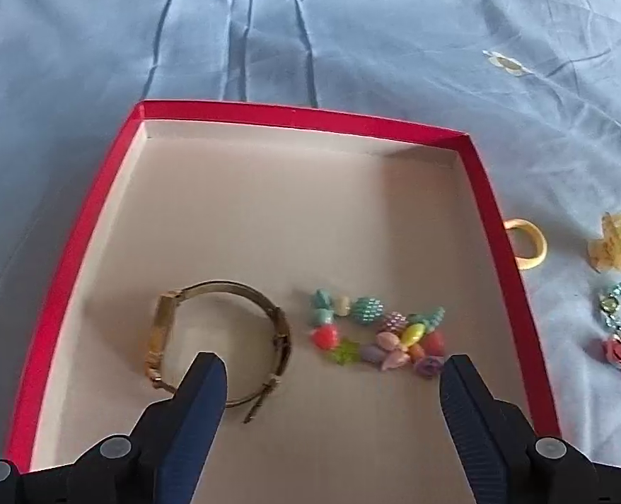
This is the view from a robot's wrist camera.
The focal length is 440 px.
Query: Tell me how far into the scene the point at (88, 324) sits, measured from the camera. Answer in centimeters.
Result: The depth is 18.3 centimeters.
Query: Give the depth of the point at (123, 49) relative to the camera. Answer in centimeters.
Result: Depth: 34.4 centimeters.
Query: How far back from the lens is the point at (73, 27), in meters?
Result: It's 0.339 meters away.
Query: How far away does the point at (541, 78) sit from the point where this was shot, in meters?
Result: 0.358 meters from the camera.
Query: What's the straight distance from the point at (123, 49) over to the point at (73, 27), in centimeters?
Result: They're about 6.8 centimeters apart.
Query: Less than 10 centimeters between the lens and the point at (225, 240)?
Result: no
